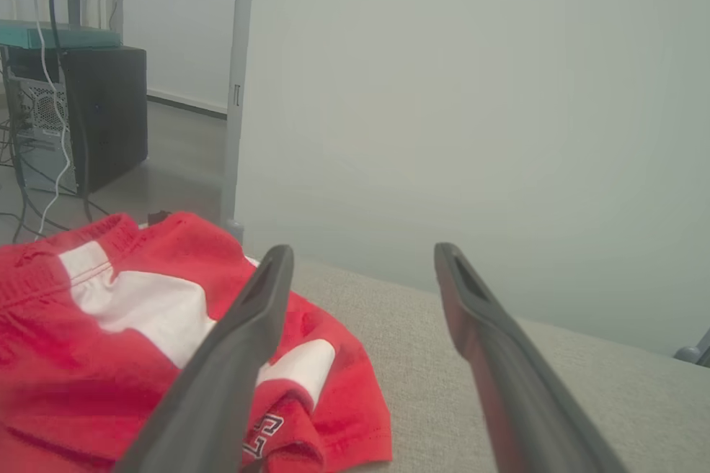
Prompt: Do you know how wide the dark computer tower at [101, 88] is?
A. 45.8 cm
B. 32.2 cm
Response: A

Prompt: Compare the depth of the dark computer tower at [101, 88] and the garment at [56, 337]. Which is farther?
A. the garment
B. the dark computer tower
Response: B

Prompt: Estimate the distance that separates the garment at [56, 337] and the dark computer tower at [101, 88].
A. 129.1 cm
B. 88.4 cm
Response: A

